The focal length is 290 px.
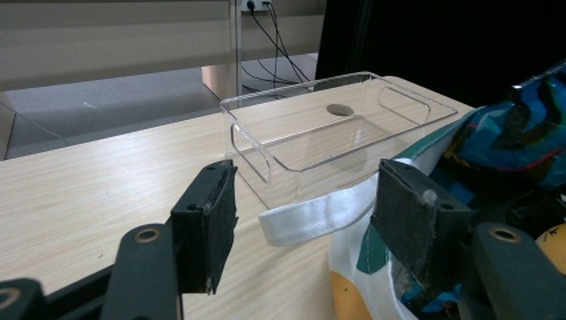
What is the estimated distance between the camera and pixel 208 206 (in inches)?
2.84

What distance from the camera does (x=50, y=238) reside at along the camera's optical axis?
265 millimetres

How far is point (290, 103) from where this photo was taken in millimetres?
415

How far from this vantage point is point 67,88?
6.373 feet

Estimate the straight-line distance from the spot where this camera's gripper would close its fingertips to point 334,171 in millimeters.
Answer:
158

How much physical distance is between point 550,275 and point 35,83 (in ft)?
5.33

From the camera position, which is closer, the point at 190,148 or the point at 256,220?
the point at 256,220

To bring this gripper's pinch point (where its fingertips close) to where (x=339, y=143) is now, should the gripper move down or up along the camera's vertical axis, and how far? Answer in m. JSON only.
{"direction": "up", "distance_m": 0.033}

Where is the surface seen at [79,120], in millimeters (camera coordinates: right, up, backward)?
(-1160, 228, -1643)

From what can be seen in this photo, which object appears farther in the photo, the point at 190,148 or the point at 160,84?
the point at 160,84

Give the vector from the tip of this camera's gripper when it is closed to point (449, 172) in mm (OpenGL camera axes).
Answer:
(107, -1, -89)

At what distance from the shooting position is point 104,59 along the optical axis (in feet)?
4.25

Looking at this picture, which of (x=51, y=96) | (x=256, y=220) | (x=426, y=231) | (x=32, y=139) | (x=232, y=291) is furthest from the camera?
(x=51, y=96)

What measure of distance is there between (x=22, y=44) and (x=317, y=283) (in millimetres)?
1471

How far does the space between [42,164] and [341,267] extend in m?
0.37

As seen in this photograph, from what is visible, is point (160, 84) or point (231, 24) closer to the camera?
point (231, 24)

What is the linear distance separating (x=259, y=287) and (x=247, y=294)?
0.01m

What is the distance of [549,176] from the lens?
0.501ft

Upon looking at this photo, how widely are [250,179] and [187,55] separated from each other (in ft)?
4.41

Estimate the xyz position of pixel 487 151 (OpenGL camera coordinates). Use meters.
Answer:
(0.125, 0.006, -0.175)

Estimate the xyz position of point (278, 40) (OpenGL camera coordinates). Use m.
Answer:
(-0.024, 0.684, -1.649)

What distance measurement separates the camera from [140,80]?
2.14 metres

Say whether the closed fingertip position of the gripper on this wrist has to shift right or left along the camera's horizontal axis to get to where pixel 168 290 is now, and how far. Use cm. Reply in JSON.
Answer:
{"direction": "left", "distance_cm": 3.0}

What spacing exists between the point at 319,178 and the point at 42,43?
1.42m

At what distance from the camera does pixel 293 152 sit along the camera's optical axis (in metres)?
0.40

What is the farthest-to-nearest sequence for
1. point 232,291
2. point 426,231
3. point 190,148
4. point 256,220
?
point 190,148
point 256,220
point 232,291
point 426,231

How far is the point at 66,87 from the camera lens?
1.95 meters
